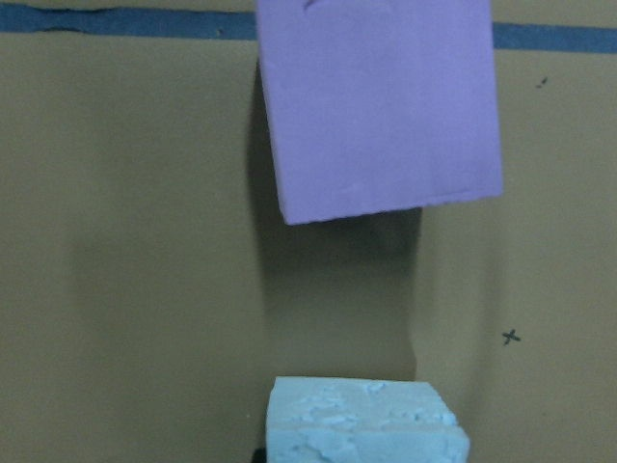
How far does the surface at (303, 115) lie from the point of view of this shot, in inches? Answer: 4.5 inches
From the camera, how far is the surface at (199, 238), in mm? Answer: 173 millimeters
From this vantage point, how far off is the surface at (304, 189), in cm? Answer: 11.6 centimeters
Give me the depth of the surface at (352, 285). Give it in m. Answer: 0.182 meters
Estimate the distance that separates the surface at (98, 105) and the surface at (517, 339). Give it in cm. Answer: 19.4 centimeters
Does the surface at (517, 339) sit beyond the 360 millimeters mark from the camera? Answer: no
